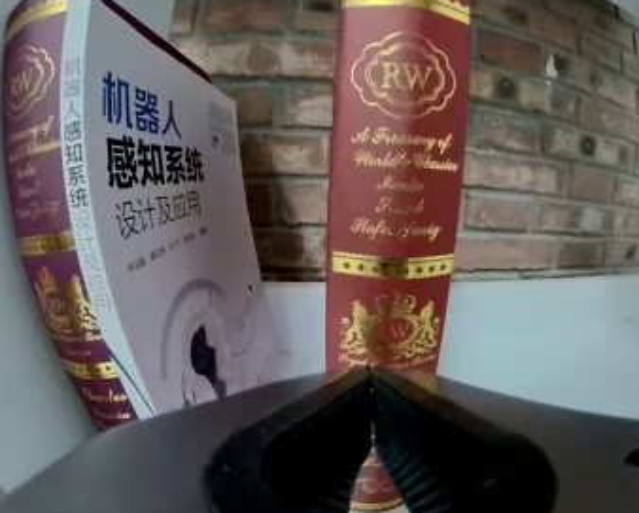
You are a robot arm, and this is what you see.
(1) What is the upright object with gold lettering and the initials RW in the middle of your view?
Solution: It is a book, seen from its spine.
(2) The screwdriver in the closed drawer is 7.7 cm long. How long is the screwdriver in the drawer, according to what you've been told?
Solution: The screwdriver in the drawer is 7.7 cm long.
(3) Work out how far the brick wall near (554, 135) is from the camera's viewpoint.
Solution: That's 310 mm.
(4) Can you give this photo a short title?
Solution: Books by a Brick Wall
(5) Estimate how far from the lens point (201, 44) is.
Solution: 295 mm.
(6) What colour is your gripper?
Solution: My gripper is black.
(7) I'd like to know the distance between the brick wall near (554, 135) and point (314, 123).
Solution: My estimate is 353 mm.
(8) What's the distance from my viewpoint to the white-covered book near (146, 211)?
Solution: 125 mm, roughly.
